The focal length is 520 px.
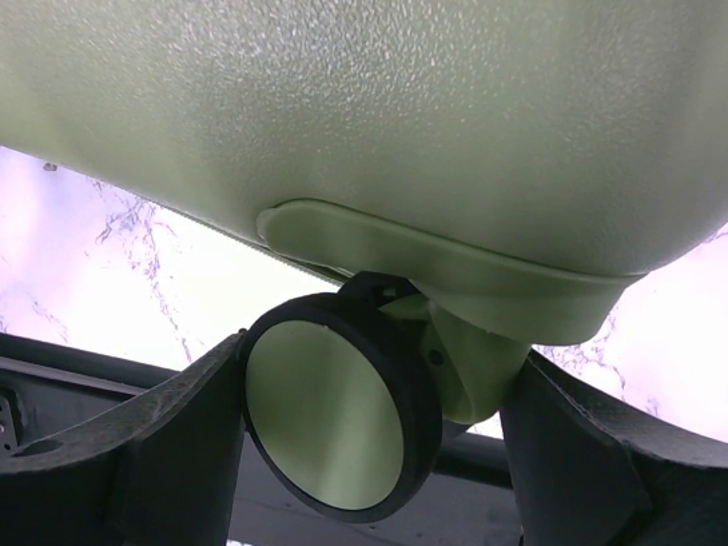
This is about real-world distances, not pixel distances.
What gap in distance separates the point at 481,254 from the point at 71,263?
1.206ft

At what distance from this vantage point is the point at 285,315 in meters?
0.116

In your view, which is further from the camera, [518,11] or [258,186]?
[258,186]

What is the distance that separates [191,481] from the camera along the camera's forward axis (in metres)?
0.099

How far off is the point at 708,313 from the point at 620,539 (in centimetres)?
26.8

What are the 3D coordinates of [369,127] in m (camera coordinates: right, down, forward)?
(0.001, -0.019, 0.069)

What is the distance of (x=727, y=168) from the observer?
0.066 metres

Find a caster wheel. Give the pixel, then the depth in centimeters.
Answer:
(337, 419), 11.3 centimeters

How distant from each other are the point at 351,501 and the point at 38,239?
347 mm

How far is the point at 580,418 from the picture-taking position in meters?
0.085

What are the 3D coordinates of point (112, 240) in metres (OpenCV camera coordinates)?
(-0.169, -0.022, 0.356)

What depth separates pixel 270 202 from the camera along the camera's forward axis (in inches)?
3.38

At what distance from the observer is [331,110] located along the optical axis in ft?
0.227

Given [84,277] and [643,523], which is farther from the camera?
[84,277]

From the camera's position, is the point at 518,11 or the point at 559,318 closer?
the point at 518,11

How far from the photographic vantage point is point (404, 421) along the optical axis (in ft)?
0.339

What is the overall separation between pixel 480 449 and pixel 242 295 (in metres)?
0.193

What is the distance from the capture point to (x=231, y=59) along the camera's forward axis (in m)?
0.067
